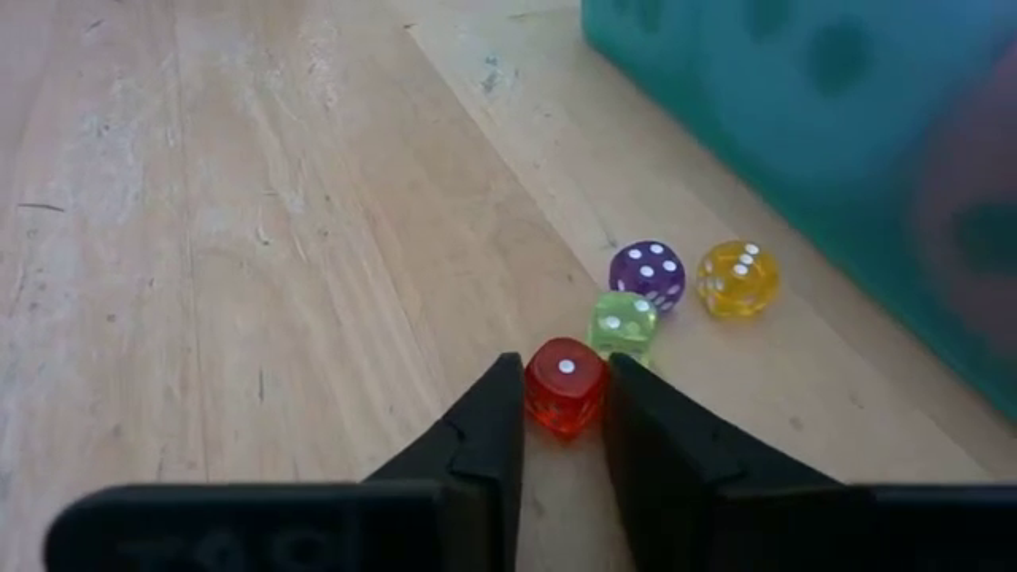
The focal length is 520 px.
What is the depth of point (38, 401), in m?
0.096
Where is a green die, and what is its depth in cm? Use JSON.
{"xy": [623, 324], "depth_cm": 10.8}
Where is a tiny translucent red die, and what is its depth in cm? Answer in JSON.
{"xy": [566, 367], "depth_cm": 9.5}
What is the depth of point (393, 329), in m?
0.112
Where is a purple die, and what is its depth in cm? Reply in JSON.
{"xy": [647, 270], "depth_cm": 11.3}
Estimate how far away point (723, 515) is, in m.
0.055
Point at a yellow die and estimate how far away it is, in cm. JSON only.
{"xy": [736, 275], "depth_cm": 11.7}
